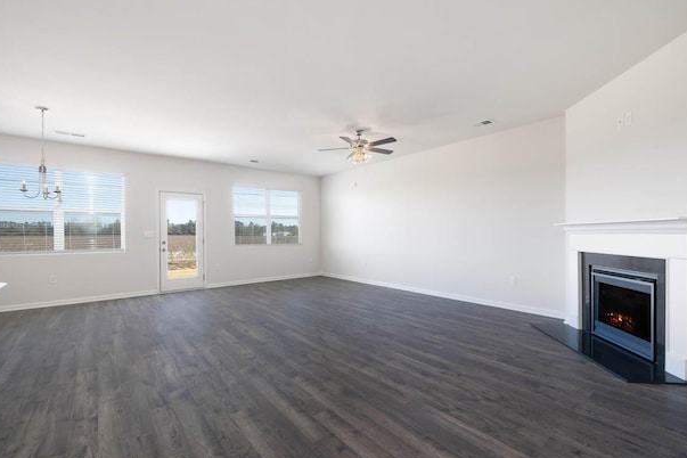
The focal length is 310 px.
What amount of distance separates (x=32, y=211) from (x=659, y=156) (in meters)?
8.37

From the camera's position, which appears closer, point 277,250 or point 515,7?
point 515,7

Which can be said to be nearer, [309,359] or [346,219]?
[309,359]

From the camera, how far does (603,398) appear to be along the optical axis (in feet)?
7.24

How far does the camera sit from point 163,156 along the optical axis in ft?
20.6

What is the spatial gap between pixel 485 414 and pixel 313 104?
11.6 feet

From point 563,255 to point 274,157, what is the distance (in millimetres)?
5336

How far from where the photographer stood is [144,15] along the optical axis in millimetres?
2260

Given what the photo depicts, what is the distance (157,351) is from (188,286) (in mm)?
3612

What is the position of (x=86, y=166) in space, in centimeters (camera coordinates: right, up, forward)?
(-458, 110, 553)

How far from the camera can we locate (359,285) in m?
6.98

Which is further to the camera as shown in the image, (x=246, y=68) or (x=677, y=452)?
(x=246, y=68)

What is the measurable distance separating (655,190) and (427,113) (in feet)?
8.09

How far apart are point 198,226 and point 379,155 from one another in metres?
4.20

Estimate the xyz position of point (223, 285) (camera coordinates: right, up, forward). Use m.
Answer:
(-2.71, -1.28, 6.96)

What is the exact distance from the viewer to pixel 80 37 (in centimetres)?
250

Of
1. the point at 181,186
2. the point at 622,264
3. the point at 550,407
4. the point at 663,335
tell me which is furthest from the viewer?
the point at 181,186

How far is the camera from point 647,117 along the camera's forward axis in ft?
9.27

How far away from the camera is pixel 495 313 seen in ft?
14.6

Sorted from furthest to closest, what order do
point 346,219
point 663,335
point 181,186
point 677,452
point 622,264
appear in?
point 346,219 → point 181,186 → point 622,264 → point 663,335 → point 677,452

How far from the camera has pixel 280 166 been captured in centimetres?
730

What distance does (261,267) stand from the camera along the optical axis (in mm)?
7607

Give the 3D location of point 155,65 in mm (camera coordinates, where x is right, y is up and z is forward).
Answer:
(-1755, 1528, 2910)
